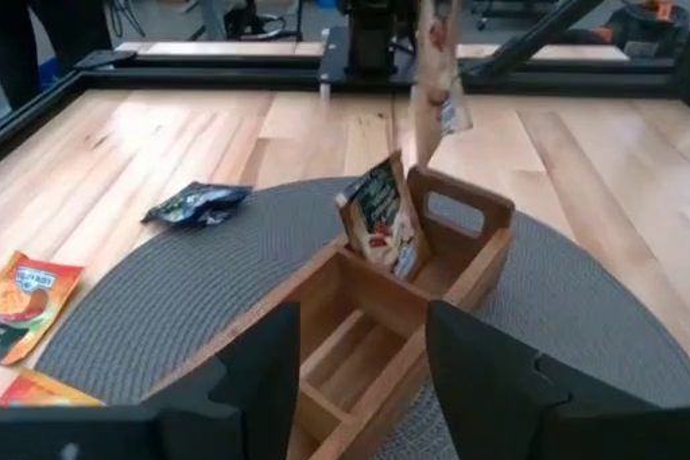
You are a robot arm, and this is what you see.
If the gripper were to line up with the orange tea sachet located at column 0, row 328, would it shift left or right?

left

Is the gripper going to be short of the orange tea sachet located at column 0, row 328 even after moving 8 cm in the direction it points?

Yep

